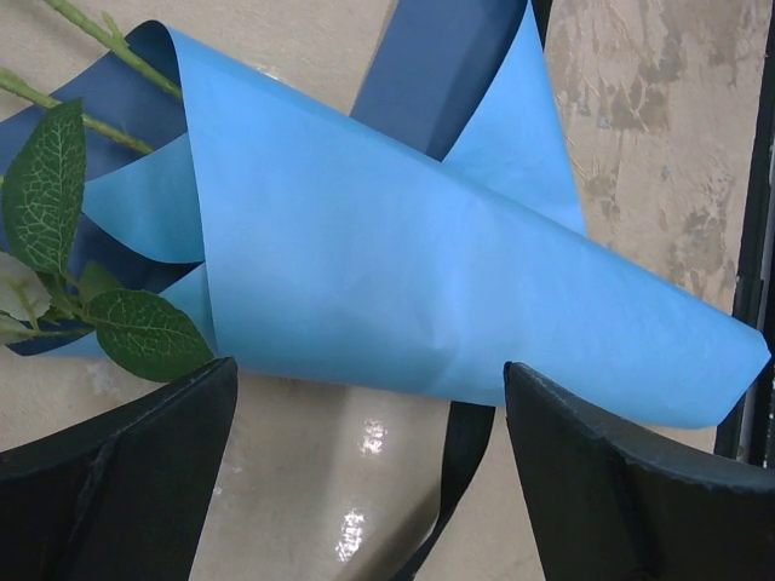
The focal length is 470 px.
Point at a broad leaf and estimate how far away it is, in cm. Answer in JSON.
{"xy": [46, 174], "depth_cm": 13.2}
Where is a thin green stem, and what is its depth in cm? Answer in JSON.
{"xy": [112, 39], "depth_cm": 18.8}
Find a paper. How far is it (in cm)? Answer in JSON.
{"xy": [369, 263], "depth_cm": 16.3}
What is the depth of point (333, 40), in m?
0.232
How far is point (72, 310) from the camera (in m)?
0.148
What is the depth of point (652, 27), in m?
0.295
